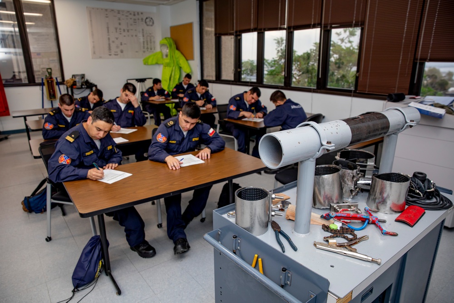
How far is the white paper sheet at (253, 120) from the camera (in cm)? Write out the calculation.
Opposite edges: (242, 119), (263, 120)
Actual size ≈ 31.2 cm
Size in pixels = √((263 - 242)² + (120 - 119)²) = 21 px
Focal length ≈ 310 px
Distance = focal length × actual size / size in pixels = 310 × 31.2 / 21 = 460.6 cm
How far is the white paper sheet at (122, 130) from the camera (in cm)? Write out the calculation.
Opposite edges: (112, 128), (136, 130)
Actual size ≈ 29.0 cm
Size in pixels = √((136 - 112)² + (130 - 128)²) = 24 px
Distance = focal length × actual size / size in pixels = 310 × 29.0 / 24 = 374.6 cm
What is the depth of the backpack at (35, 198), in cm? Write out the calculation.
Opposite edges: (42, 179), (42, 212)
Actual size ≈ 32.8 cm
Size in pixels = 212 - 179 = 33 px
Distance = focal length × actual size / size in pixels = 310 × 32.8 / 33 = 308.1 cm
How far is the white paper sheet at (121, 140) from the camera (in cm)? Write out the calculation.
Opposite edges: (114, 142), (128, 140)
Actual size ≈ 14.4 cm
Size in pixels = √((128 - 114)² + (142 - 140)²) = 14 px
Distance = focal length × actual size / size in pixels = 310 × 14.4 / 14 = 318.9 cm
